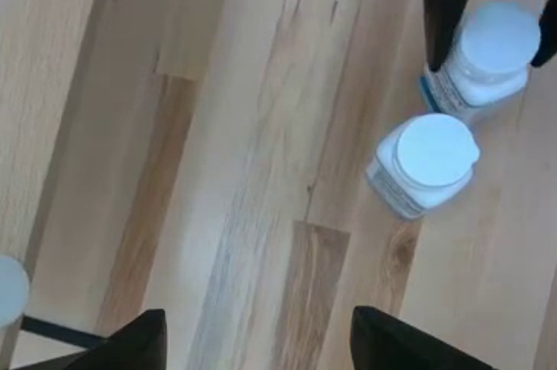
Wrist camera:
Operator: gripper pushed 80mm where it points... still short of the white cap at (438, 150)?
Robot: yes
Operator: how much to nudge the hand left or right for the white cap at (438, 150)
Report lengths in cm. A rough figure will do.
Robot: right: 11
